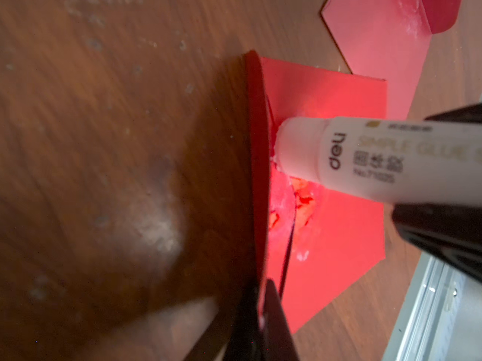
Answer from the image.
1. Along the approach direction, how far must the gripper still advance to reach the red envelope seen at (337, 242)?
Roughly 0.032 m.
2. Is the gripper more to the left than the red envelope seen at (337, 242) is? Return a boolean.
True
